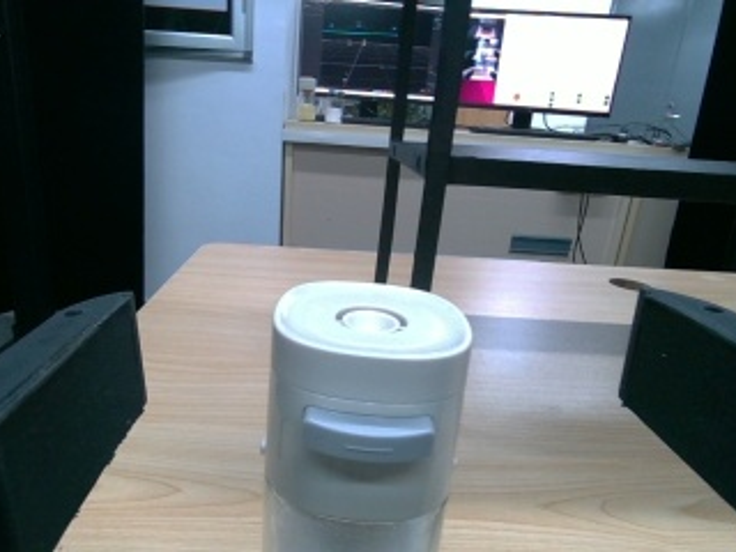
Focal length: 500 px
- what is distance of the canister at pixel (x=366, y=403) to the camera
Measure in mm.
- 137 mm
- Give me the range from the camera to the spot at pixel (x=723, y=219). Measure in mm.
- 1515 mm
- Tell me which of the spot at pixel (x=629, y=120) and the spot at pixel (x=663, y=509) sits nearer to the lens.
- The spot at pixel (x=663, y=509)
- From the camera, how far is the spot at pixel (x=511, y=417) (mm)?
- 331 mm
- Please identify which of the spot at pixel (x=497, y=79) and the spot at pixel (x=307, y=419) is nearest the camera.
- The spot at pixel (x=307, y=419)
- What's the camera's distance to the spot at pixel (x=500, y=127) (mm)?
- 2080 mm
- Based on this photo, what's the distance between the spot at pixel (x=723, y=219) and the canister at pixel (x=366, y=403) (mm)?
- 1726 mm
